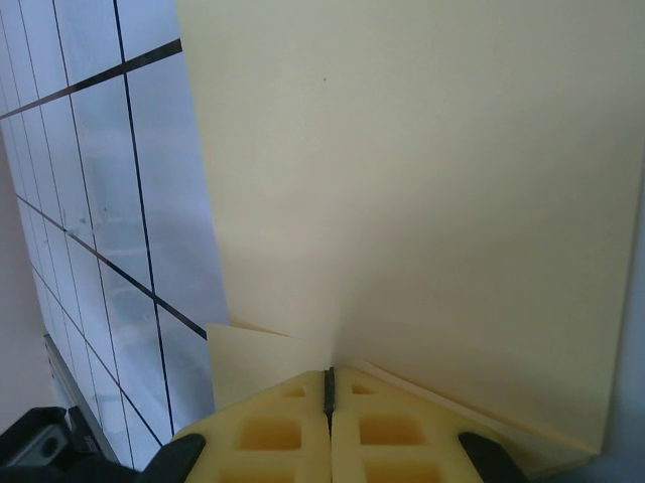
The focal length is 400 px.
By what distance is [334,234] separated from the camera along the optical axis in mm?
85

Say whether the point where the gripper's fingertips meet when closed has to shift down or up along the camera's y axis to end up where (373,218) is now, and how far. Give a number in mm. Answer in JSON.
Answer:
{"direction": "up", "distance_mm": 40}

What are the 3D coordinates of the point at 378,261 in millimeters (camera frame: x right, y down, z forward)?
(11, 3, 78)

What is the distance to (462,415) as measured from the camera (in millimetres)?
69

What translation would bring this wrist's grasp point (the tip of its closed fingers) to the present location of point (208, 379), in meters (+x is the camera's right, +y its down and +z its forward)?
(-0.047, 0.019, 0.065)

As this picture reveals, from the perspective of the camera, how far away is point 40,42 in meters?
0.260

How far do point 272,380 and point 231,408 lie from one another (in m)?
0.044

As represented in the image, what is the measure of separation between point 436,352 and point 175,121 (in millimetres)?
112

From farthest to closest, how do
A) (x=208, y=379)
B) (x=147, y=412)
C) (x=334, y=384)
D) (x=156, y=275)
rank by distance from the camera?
(x=147, y=412), (x=156, y=275), (x=208, y=379), (x=334, y=384)

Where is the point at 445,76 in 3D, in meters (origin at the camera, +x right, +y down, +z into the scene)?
(0.019, -0.026, 0.060)

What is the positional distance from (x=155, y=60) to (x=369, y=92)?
0.100 meters

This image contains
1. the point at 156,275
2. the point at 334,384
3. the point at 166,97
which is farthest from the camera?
the point at 156,275

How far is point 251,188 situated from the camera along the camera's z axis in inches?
4.07

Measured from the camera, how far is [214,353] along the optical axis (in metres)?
0.140

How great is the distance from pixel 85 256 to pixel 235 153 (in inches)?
9.26

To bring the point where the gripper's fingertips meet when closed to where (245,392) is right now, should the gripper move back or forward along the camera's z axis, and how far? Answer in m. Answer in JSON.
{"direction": "forward", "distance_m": 0.036}

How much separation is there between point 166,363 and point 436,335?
0.528 ft

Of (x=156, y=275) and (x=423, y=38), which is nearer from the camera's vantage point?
(x=423, y=38)

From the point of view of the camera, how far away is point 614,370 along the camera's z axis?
0.171 ft

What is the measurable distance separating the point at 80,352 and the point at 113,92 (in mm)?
313

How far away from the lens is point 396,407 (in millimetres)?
71

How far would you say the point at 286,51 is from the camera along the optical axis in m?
0.086

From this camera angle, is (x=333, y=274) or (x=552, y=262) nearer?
(x=552, y=262)

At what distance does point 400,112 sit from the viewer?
0.067 meters

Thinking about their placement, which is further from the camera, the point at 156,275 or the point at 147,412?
the point at 147,412

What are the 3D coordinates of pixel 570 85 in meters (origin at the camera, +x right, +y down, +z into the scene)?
(0.031, -0.020, 0.049)

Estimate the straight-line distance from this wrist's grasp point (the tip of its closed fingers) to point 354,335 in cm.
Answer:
1.7
